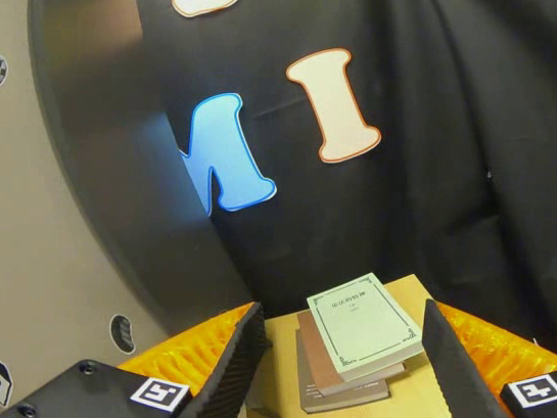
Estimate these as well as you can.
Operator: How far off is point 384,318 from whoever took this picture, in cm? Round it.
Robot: That's 55 cm.
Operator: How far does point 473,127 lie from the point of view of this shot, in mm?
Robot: About 668 mm.
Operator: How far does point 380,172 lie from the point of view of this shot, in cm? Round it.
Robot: Approximately 82 cm.
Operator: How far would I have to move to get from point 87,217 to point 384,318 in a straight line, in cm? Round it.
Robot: That's roughly 51 cm.
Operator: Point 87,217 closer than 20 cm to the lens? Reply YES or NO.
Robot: NO
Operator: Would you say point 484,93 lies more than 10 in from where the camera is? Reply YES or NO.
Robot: YES
